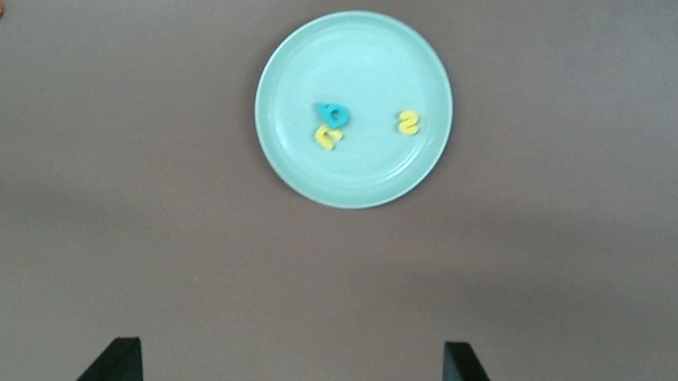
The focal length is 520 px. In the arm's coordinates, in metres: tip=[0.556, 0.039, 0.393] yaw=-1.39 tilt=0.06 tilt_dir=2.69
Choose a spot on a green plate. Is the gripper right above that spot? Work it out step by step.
Green plate: at (354, 170)
Where the gripper would land: (330, 160)
Gap right in the image ~ 0.026 m
Gap up in the image ~ -0.011 m
Image right, in the arm's axes = (cos(yaw), sin(yaw)) = (cos(-1.39), sin(-1.39)) = (0.180, -0.984)
Image up, in the arm's axes = (-sin(yaw), cos(yaw)) = (0.984, 0.180)
Move = gap right * image right + gap up * image up = 0.026 * (0.180, -0.984) + (-0.011) * (0.984, 0.180) = (-0.006, -0.028) m
Goal = tip + move = (0.556, 0.039) + (-0.006, -0.028) = (0.550, 0.011) m
Distance to move = sqrt((-0.006)**2 + (-0.028)**2) = 0.029 m
Lined up (within 0.02 m)? 0.029 >= 0.02, so no
